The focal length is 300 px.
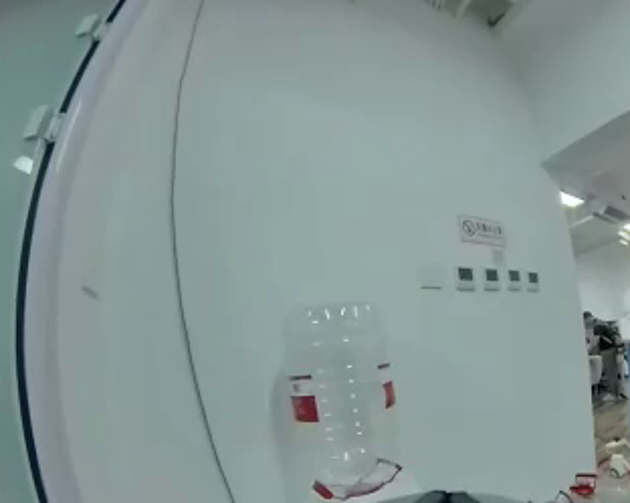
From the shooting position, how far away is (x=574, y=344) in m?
1.044

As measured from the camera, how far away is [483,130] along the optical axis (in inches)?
52.41

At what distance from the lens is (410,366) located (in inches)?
34.84

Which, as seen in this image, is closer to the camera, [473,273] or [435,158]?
[473,273]

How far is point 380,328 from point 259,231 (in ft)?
1.528

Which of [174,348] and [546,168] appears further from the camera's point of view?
[546,168]

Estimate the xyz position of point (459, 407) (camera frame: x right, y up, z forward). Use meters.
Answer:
(0.468, -0.520, 0.855)

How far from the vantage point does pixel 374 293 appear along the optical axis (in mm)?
949

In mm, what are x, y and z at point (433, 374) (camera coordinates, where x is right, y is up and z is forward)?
(371, -396, 885)

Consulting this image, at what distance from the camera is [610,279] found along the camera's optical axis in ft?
11.258

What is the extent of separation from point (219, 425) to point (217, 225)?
54.0 cm

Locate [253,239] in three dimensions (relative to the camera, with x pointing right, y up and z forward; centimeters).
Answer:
(-17.5, 3.6, 94.0)

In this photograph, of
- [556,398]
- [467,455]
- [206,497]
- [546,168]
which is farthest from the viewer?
[546,168]

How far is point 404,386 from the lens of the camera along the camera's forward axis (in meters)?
0.858

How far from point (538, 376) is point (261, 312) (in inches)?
43.61

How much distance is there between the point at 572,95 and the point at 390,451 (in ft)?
5.992

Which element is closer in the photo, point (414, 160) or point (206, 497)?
point (206, 497)

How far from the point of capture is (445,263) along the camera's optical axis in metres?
1.036

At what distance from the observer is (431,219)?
108.7cm

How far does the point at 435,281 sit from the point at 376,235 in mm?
258

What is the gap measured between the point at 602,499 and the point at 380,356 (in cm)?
122.7

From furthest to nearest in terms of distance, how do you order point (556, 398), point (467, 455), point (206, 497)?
point (556, 398) > point (467, 455) > point (206, 497)

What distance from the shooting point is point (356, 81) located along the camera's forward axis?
1.238m
